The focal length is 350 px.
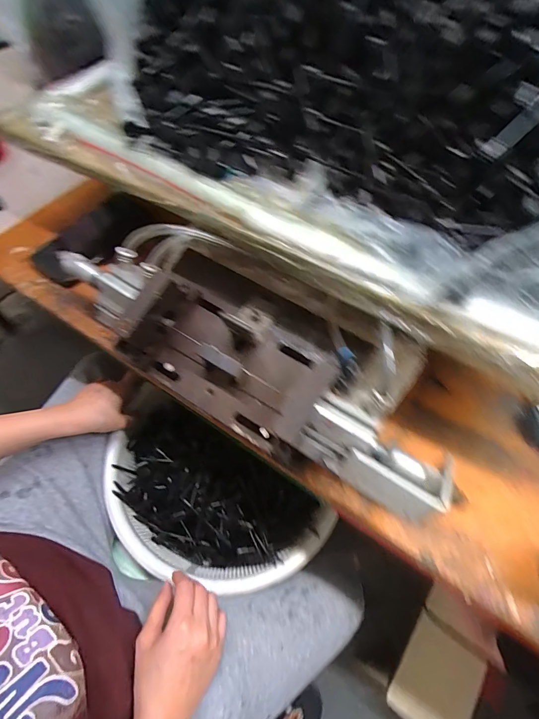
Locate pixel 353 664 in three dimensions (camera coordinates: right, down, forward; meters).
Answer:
(0.199, 0.721, 0.828)

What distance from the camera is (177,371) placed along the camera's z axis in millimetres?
371

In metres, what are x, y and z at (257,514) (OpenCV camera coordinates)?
(-0.017, 0.217, 0.491)

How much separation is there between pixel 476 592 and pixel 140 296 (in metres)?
0.40

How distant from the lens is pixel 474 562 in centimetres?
31.9

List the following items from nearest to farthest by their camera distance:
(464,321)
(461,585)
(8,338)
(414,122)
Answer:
(464,321) → (461,585) → (414,122) → (8,338)

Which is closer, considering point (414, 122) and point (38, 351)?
point (414, 122)

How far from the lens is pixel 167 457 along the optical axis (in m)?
0.50

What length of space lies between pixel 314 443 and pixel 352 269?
14.9 centimetres

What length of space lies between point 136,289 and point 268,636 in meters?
0.42

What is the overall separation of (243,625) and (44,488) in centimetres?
29.8

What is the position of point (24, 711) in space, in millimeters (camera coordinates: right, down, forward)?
(-150, 215, 214)

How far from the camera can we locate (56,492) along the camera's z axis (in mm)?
450

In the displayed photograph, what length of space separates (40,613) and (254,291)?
0.33 m

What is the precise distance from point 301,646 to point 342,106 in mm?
618

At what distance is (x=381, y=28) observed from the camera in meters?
0.34

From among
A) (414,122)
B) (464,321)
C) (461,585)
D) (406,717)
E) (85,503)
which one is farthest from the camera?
(406,717)

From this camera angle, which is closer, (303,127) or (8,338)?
(303,127)

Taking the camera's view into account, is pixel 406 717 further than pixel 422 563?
Yes

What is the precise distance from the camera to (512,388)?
15.64 inches

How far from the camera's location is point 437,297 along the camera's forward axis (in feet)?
0.89

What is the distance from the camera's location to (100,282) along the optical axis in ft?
1.14

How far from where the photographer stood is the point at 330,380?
0.29 metres
